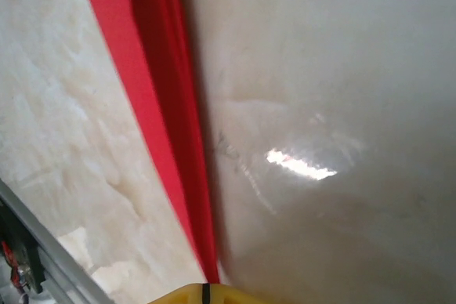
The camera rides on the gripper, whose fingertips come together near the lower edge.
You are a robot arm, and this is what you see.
What is the separation between the fingertips and the red strip at pixel column 141, row 24? I need it in centimeters.
Approx. 8.0 centimetres.

